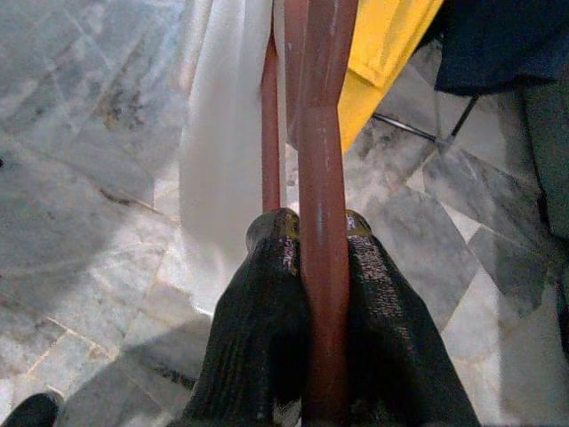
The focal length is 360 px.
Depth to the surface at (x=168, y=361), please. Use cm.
68.5

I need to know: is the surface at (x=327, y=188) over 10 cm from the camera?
no

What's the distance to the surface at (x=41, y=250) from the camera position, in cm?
74.8

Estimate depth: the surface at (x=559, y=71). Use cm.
47.4

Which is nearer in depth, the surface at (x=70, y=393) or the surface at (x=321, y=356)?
surface at (x=321, y=356)

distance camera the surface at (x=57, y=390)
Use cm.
62.3

